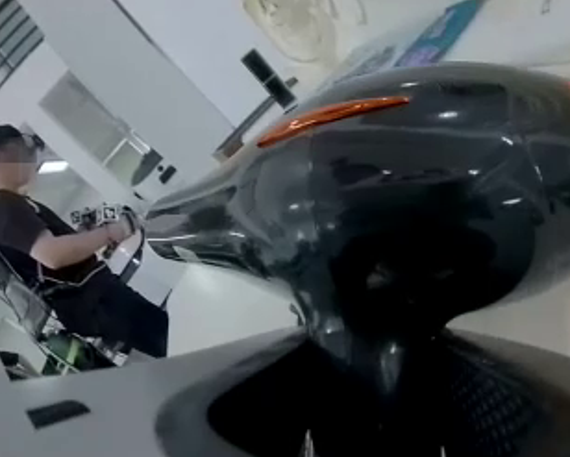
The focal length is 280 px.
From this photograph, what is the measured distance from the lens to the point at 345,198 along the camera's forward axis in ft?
0.248

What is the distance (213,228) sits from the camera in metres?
0.107

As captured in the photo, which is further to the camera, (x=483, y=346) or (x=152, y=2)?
(x=152, y=2)

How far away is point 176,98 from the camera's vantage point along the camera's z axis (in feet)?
3.097

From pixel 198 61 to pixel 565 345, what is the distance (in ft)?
2.971

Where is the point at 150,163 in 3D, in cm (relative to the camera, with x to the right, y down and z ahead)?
(-114.2, -50.8, 235.3)

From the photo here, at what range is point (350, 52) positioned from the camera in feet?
0.797

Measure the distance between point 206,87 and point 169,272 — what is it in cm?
66.2

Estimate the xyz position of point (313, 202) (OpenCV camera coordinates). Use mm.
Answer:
(8, -7, 80)

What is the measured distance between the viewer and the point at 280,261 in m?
0.093

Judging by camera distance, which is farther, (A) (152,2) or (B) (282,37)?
(A) (152,2)

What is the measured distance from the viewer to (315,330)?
0.097m

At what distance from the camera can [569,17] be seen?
2.01 inches

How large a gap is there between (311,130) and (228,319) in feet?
0.913

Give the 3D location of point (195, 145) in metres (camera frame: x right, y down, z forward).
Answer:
(-0.330, -0.287, 1.007)

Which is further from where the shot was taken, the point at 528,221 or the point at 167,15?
the point at 167,15

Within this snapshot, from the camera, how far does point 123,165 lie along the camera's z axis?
3.013m

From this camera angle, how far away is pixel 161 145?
0.966 metres

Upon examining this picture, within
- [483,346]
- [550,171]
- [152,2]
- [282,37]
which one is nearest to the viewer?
[550,171]

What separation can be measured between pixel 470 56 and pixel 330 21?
0.212 meters

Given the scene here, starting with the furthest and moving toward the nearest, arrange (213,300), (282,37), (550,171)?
(213,300) > (282,37) > (550,171)

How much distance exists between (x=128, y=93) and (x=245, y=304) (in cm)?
91.8

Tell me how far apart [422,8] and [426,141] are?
19.3 cm
